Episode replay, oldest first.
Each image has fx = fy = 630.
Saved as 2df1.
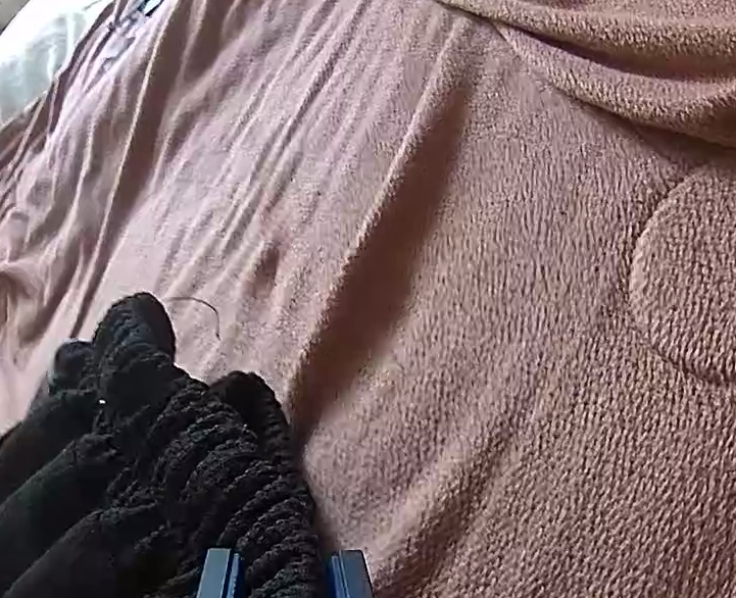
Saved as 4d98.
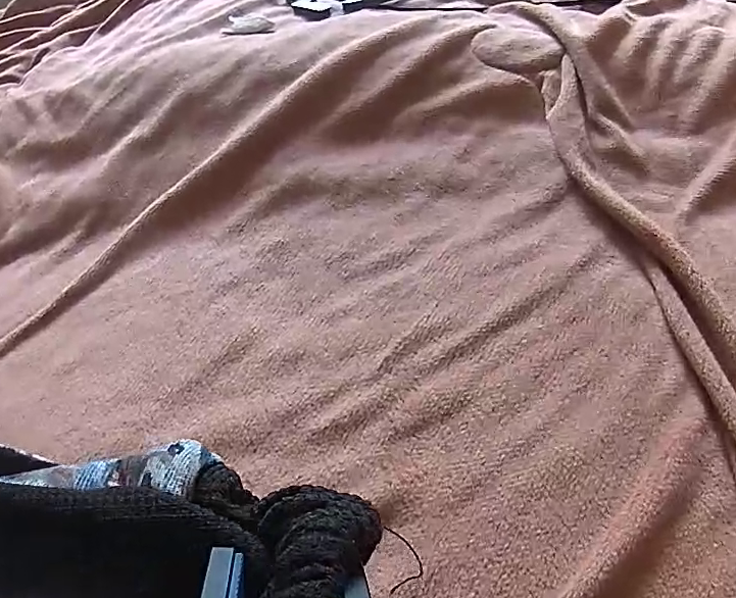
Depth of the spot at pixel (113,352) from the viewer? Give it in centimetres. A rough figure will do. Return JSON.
{"value_cm": 25}
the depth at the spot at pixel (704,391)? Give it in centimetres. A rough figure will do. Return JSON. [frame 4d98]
{"value_cm": 19}
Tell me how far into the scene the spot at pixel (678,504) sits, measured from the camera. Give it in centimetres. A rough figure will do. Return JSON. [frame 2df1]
{"value_cm": 9}
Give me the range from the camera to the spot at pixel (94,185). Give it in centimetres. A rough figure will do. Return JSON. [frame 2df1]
{"value_cm": 41}
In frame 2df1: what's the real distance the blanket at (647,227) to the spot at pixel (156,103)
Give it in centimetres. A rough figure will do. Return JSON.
{"value_cm": 33}
